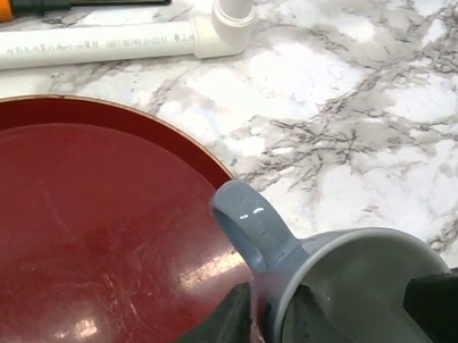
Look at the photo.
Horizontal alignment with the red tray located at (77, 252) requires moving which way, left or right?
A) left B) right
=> A) left
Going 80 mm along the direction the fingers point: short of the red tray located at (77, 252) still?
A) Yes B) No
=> A) Yes
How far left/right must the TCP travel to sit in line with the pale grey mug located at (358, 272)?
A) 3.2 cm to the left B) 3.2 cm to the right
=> B) 3.2 cm to the right
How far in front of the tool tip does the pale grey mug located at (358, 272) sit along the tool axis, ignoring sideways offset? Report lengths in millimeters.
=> 17 mm
